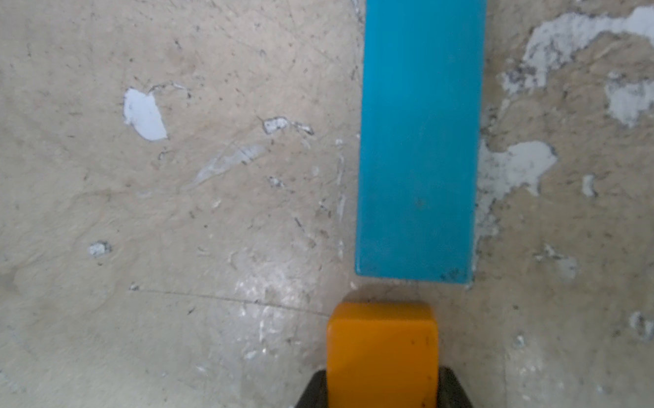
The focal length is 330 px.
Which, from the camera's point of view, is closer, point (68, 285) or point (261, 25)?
point (261, 25)

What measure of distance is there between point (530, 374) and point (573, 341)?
15 mm

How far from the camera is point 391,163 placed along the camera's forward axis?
8.1 centimetres

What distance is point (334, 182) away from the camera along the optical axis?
3.91 inches

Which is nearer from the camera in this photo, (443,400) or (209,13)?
(443,400)

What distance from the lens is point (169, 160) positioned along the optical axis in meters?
0.11

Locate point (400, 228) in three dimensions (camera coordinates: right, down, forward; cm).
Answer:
(1.9, 0.6, 8.1)

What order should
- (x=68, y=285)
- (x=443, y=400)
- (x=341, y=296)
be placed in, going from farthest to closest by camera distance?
(x=68, y=285)
(x=341, y=296)
(x=443, y=400)

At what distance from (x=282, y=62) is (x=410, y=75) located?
1.63 inches

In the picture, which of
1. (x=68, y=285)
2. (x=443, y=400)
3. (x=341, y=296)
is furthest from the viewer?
(x=68, y=285)

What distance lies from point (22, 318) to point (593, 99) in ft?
0.62

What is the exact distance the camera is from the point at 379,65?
80 millimetres

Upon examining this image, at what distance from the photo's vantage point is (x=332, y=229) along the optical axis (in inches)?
3.95

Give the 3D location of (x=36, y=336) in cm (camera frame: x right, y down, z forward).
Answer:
(-9.5, 4.1, 12.7)

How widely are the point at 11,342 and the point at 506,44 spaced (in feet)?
0.59

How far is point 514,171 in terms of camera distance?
8.6cm

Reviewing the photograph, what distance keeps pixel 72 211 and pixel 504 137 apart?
0.447ft

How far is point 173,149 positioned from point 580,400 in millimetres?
139

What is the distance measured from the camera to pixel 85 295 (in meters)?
0.12

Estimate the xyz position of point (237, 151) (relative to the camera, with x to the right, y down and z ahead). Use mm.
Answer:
(-26, -15, 106)

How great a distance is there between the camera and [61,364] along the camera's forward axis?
126mm

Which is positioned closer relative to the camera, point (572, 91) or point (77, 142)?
point (572, 91)

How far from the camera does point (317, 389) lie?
8.6 centimetres
